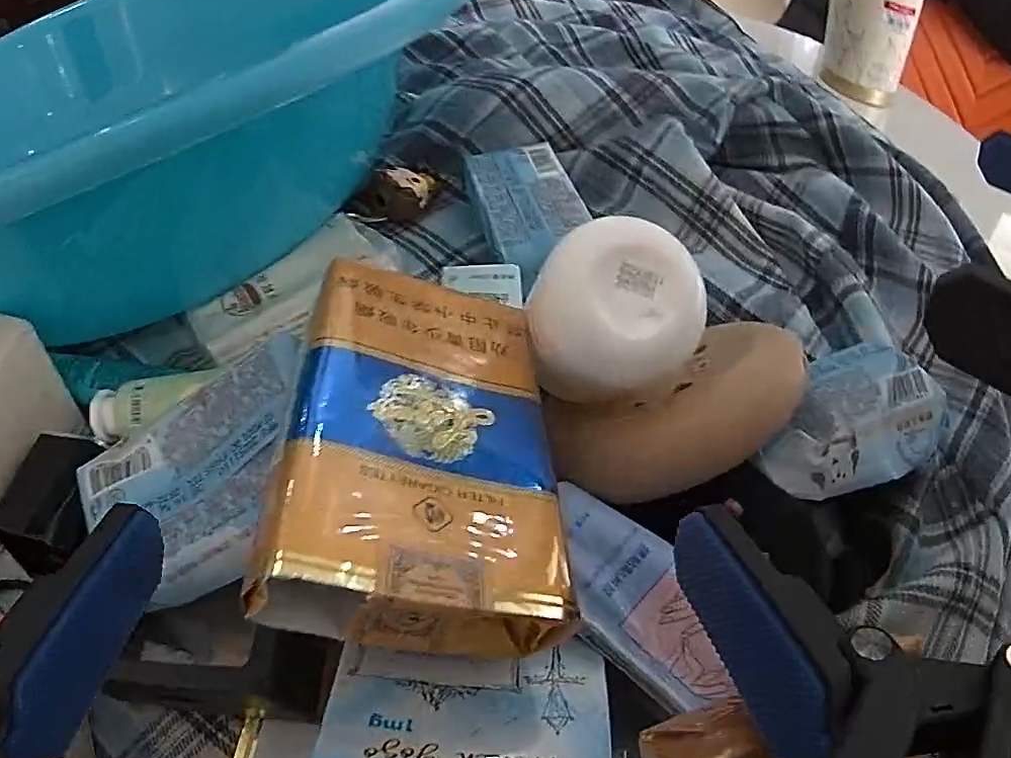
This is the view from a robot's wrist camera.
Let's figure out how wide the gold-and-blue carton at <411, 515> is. 2.1 inches
